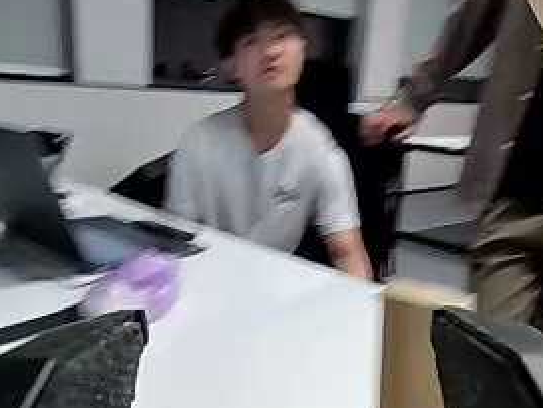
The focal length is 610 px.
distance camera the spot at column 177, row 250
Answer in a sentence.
From where the picture was taken, the spot at column 177, row 250 is about 1051 mm away.
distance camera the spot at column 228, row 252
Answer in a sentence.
From where the picture was taken, the spot at column 228, row 252 is about 1086 mm away.
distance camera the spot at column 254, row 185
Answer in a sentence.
From where the picture was taken, the spot at column 254, row 185 is about 1310 mm away.
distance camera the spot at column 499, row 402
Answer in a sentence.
From where the picture was taken, the spot at column 499, row 402 is about 71 mm away.
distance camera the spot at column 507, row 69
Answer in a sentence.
From where the picture was taken, the spot at column 507, row 69 is about 1168 mm away.
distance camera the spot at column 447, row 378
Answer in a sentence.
From where the picture was taken, the spot at column 447, row 378 is about 92 mm away.
